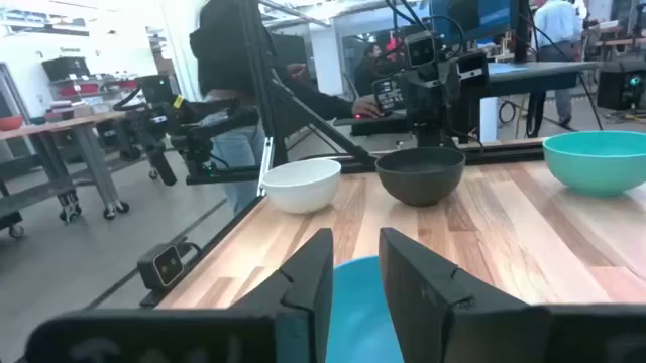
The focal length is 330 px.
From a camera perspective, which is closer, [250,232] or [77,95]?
[250,232]

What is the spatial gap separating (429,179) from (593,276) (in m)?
0.226

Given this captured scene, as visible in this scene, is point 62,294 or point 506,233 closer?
point 506,233

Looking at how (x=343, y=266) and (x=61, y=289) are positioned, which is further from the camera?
(x=61, y=289)

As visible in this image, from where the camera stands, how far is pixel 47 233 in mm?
3034

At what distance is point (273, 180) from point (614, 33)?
20.753 ft

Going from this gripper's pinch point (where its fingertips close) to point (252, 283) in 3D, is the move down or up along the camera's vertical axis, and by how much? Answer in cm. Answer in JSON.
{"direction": "down", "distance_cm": 11.1}

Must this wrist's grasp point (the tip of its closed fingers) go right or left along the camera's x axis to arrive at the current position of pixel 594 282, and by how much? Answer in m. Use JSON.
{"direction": "right", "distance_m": 0.268}

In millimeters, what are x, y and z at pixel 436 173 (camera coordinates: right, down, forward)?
(170, -15, 497)

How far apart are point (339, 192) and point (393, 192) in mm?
155

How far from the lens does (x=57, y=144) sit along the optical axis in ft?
9.800

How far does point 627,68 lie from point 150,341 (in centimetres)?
579.3

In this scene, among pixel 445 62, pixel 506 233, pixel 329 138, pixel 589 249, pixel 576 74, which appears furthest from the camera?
pixel 576 74

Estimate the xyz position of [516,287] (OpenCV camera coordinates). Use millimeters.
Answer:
(204, 111, 346)

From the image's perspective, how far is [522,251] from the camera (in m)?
0.402

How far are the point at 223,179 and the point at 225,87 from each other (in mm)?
330

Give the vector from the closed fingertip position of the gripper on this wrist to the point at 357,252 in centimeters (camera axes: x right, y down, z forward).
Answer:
(3.6, 7.7, 34.9)

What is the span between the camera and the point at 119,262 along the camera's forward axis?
7.555 feet

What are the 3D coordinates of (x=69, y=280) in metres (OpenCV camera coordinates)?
(-1.700, 0.648, 2.165)

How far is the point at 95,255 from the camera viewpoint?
2.465 metres

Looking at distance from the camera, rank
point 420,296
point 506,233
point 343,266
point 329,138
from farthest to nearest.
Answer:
point 329,138, point 506,233, point 343,266, point 420,296

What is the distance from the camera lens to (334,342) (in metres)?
0.298

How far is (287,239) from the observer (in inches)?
20.61

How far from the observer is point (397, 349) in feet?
0.961

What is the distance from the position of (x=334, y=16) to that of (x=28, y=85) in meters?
3.689

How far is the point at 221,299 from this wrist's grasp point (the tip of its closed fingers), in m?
0.347

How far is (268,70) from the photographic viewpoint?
2.435ft
